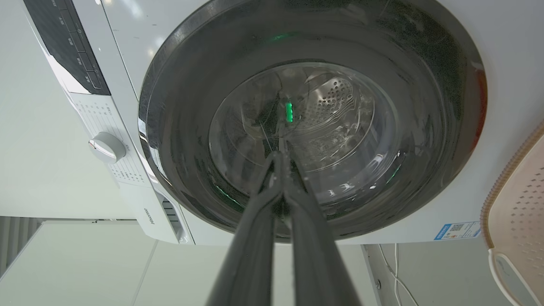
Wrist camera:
| point (488, 145) depth | 39.3cm |
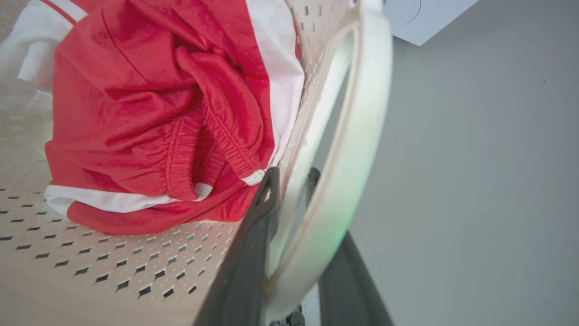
| point (166, 61) depth | 15.8cm |
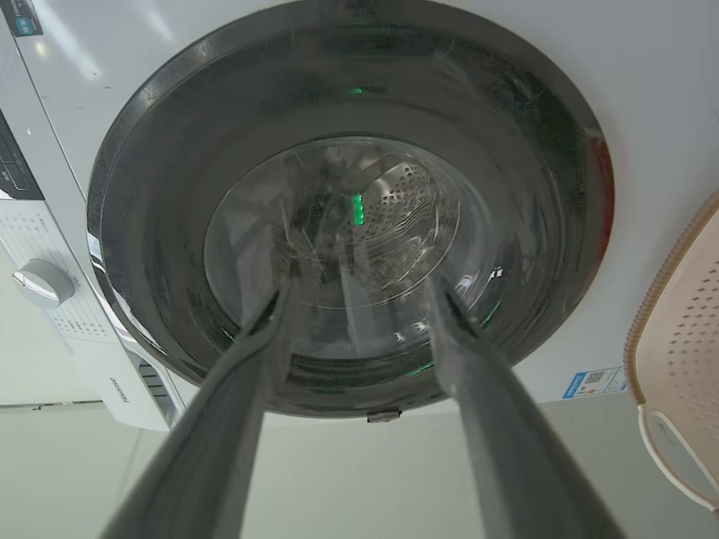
| point (186, 160) depth | 27.9cm |
